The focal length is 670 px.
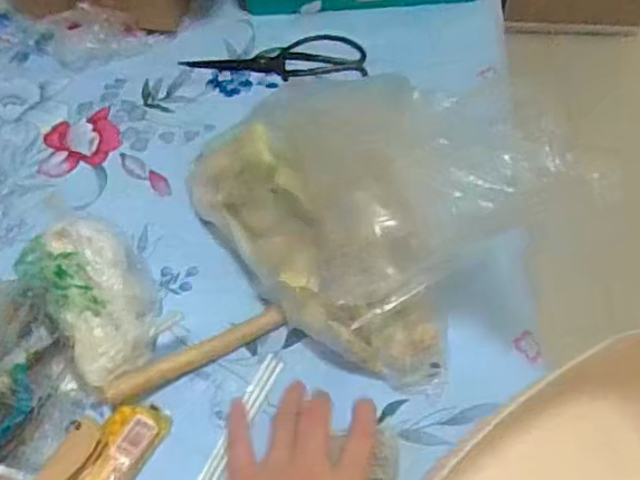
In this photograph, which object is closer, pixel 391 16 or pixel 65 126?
pixel 65 126

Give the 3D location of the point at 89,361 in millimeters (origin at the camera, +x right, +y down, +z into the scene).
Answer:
(-176, 93, 512)

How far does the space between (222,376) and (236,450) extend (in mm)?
111

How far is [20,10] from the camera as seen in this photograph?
0.78m

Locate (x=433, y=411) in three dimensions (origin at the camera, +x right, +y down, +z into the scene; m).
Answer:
(0.090, 0.136, 0.530)

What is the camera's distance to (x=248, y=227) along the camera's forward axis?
575 mm

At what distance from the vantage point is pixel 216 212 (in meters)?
0.58

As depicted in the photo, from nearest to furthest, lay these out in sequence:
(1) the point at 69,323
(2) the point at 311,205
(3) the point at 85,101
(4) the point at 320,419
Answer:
1. (4) the point at 320,419
2. (1) the point at 69,323
3. (2) the point at 311,205
4. (3) the point at 85,101

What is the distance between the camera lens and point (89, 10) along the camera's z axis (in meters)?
0.74

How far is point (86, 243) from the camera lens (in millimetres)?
551

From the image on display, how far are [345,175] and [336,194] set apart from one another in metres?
0.02

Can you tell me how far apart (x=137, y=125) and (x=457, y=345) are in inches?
15.30

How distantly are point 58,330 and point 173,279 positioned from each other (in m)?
0.11

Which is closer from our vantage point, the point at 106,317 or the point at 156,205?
the point at 106,317

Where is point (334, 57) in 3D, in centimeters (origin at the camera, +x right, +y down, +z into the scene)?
(1.6, -20.4, 75.0)

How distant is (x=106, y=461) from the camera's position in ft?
1.58

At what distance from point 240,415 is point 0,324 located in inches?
7.91

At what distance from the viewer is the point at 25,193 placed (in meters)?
0.64

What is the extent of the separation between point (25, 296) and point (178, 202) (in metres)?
0.17

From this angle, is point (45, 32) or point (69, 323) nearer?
point (69, 323)

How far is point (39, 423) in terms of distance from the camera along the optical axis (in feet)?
1.62

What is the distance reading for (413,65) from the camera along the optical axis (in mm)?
731

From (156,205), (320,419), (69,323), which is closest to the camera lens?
(320,419)
